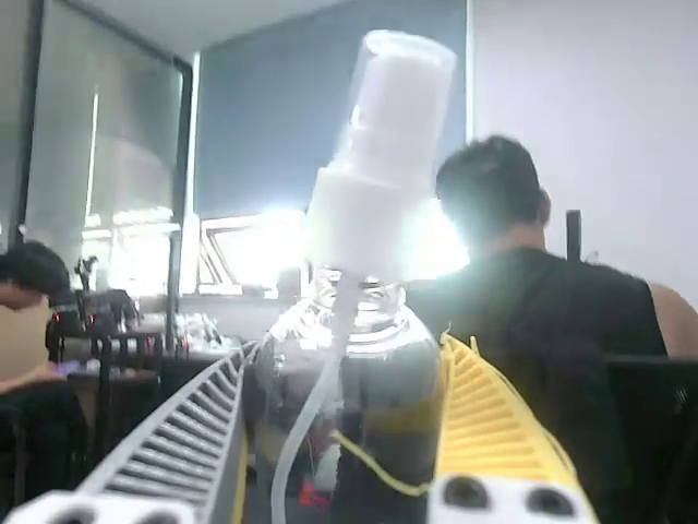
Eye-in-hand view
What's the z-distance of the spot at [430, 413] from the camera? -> Looks like 10.4 centimeters.
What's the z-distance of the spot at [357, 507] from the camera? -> Looks like 10.1 centimeters.
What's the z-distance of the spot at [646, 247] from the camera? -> Looks like 178.2 centimeters.
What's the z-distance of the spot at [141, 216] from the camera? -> Looks like 310.6 centimeters.
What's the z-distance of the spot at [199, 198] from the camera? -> Looks like 321.5 centimeters.
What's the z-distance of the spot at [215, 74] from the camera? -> Looks like 326.8 centimeters.
